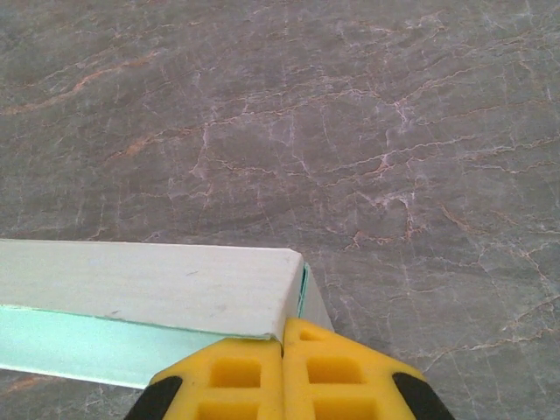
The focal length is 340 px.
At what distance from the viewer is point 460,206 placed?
204 millimetres

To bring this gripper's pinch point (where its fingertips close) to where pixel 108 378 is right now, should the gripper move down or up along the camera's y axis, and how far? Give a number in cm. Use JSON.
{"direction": "down", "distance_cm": 2.0}

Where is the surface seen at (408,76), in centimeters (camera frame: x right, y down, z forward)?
(9.1, -9.6, 25.0)

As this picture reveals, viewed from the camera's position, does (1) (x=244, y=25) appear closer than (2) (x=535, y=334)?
No

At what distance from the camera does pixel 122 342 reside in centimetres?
9.2

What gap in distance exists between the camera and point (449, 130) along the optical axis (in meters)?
0.225

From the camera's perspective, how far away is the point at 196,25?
326 mm

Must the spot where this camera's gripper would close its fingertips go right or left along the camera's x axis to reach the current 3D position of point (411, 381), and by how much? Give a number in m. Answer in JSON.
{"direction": "right", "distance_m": 0.023}

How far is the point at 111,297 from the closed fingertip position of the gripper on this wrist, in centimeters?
4.9

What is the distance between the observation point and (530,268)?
0.183 meters

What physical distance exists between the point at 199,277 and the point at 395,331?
13.0cm

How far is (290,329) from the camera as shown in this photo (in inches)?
3.30

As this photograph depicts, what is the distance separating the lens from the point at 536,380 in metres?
0.163

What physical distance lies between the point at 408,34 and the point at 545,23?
0.303 feet

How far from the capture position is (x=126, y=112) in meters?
0.299

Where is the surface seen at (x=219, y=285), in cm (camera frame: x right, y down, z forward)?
(-1.8, 2.2, 9.4)

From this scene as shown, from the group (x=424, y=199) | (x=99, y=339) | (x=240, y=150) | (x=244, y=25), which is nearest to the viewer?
(x=99, y=339)

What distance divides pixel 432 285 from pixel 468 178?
7.1 centimetres

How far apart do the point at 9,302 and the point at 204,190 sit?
0.518ft

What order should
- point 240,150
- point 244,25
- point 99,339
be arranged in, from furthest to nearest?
point 244,25
point 240,150
point 99,339

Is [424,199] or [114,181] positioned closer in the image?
[424,199]

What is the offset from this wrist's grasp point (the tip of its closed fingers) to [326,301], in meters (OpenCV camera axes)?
(0.025, 0.020, 0.105)

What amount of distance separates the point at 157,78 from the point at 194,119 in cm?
6.8

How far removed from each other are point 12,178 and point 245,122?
0.214m

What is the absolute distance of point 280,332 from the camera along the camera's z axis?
0.266 feet

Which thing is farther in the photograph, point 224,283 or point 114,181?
point 114,181

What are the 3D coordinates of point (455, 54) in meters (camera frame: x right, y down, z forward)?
(0.126, -0.112, 0.248)
